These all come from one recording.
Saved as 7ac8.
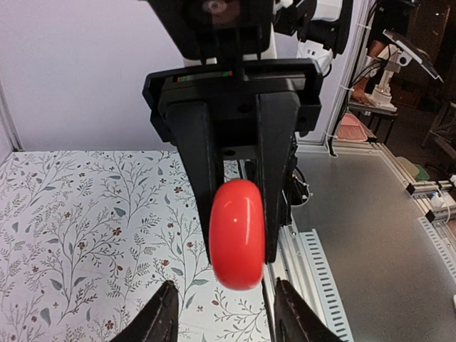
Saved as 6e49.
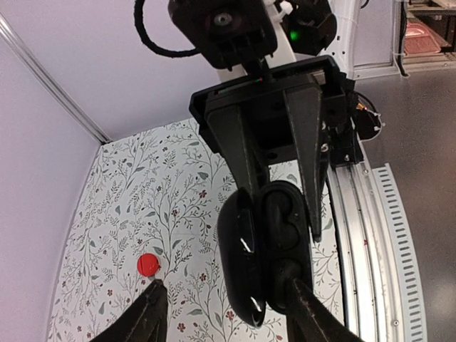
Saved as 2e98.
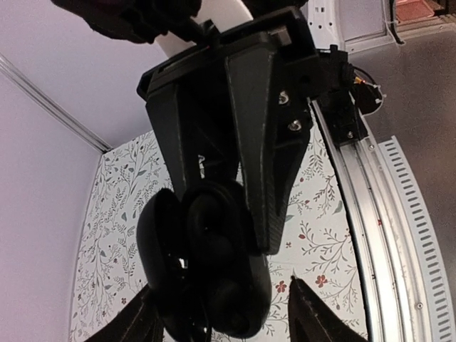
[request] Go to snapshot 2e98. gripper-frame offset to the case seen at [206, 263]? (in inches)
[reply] 0.3 inches to the left / 1.0 inches up / 0.3 inches back
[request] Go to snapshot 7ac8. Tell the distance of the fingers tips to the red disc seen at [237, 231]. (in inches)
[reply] 1.2 inches
